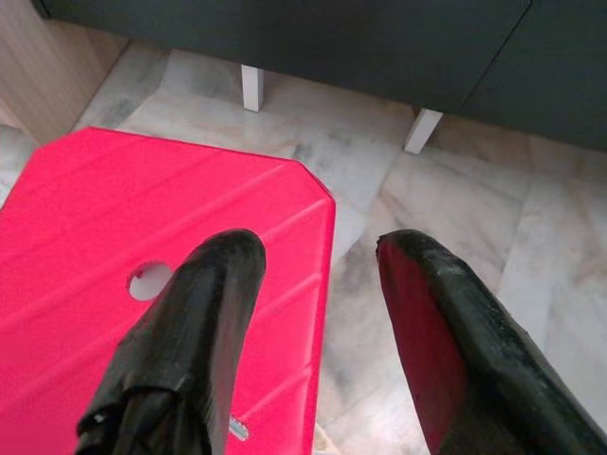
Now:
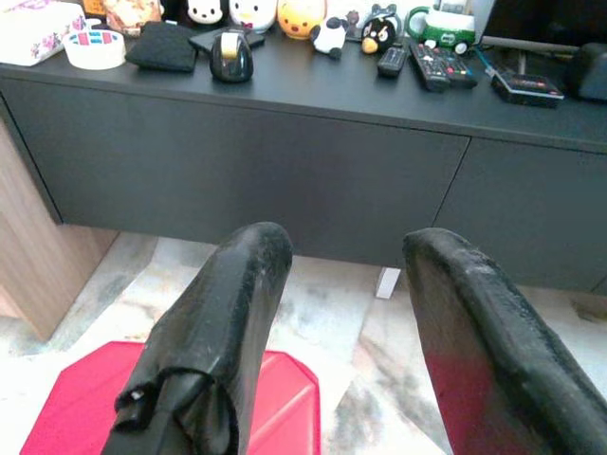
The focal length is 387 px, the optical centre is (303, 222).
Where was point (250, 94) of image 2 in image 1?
out of view
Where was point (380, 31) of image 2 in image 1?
out of view
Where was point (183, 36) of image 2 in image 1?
out of view
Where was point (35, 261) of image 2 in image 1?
[23, 62]
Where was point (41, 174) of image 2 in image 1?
out of view
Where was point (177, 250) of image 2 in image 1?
[189, 77]
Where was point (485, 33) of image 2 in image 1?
out of view
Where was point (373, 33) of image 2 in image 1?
out of view
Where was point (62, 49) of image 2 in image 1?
out of view
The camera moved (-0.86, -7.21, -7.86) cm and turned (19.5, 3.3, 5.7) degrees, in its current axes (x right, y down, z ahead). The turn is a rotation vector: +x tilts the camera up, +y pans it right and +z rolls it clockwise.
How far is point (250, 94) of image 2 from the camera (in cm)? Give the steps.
Same point in image 1: out of view, so can't triangulate
Depth: about 60.0 cm
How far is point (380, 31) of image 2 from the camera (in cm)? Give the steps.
Same point in image 1: out of view, so can't triangulate
Depth: about 77.1 cm
